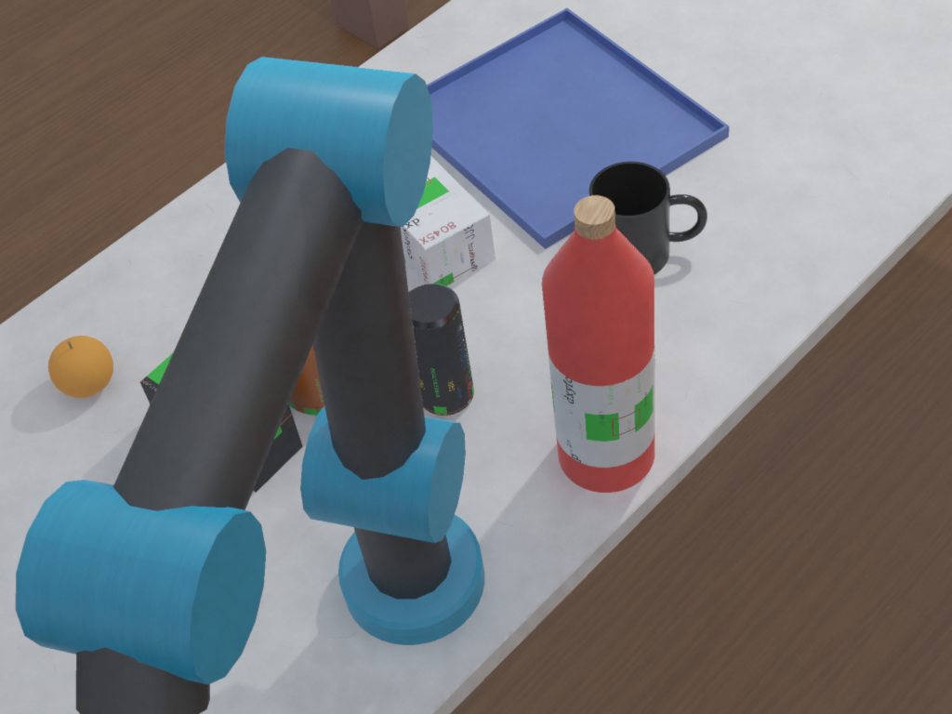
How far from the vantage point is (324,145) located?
2.724 ft

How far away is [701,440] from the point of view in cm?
128.3

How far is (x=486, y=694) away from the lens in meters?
2.140

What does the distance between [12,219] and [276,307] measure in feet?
7.502

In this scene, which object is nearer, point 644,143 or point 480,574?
point 480,574

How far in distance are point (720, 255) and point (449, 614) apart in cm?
48.9

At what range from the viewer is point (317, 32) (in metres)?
3.202

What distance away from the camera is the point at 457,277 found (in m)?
1.433

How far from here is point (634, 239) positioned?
1366 mm

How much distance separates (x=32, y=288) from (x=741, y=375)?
6.045ft

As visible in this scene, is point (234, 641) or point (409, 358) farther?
point (409, 358)

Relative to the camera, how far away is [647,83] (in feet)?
5.225

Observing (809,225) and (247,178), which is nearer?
(247,178)

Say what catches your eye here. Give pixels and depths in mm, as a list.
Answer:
- bottle (601, 352): 1105 mm
- tray (561, 121): 1567 mm

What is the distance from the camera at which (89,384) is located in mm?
1355

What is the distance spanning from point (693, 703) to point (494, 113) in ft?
3.233

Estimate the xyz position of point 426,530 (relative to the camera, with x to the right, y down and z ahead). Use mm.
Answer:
(-37, 128, 1046)

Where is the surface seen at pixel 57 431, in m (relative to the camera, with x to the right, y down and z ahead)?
(-0.404, 0.072, 1.364)
